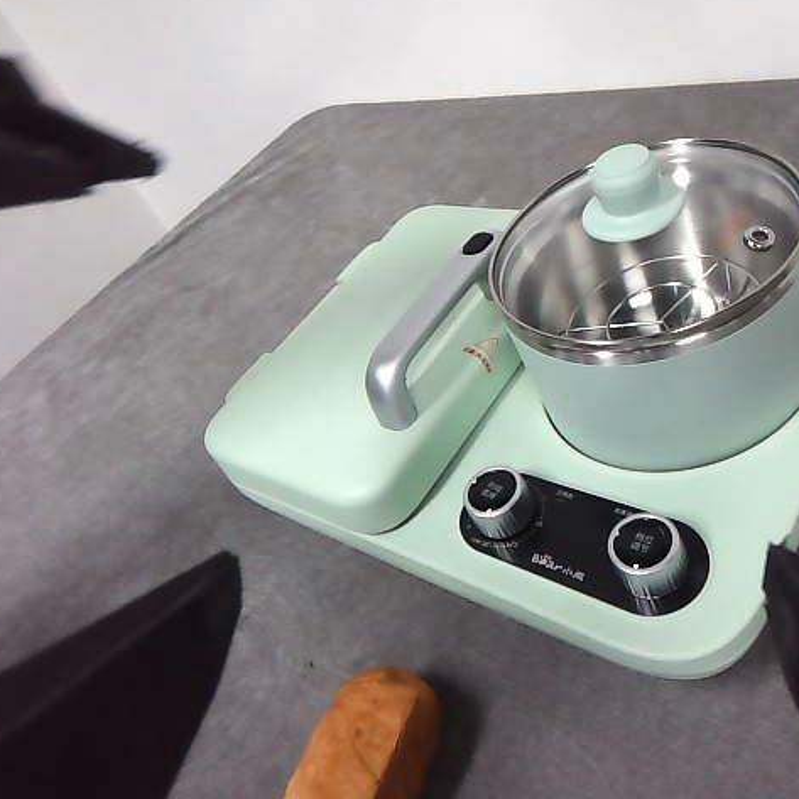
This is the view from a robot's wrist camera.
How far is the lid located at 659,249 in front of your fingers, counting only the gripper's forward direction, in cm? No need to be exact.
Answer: 25 centimetres
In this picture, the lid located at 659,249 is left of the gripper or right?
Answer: right
